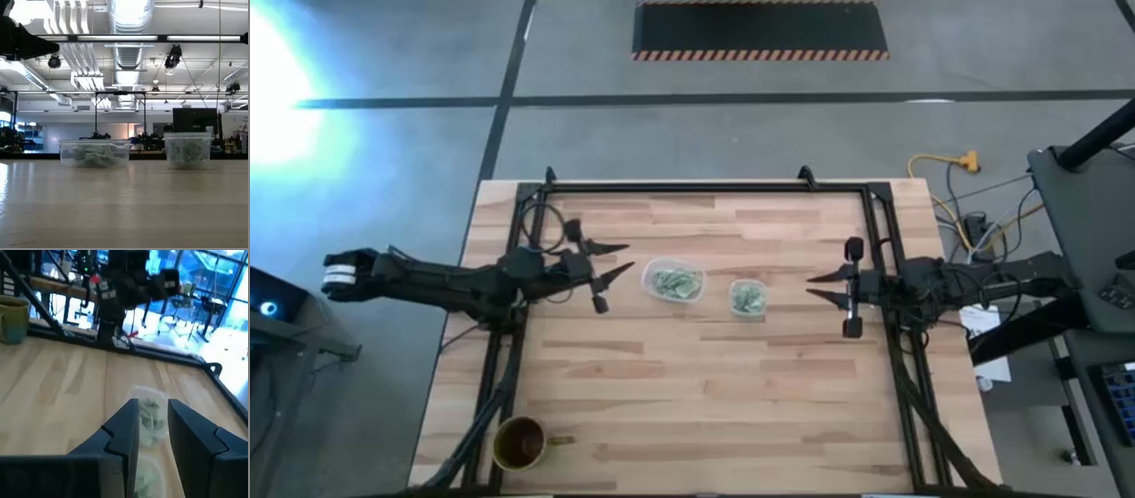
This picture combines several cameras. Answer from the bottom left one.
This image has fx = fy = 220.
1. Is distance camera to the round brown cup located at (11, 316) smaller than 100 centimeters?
yes
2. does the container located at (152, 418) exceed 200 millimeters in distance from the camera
yes
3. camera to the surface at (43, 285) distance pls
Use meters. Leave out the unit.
1.582
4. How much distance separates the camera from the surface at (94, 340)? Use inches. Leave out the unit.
29.2
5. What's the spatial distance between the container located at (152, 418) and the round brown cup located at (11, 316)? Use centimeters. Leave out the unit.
43.1
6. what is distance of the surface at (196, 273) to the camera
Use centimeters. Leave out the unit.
402.8
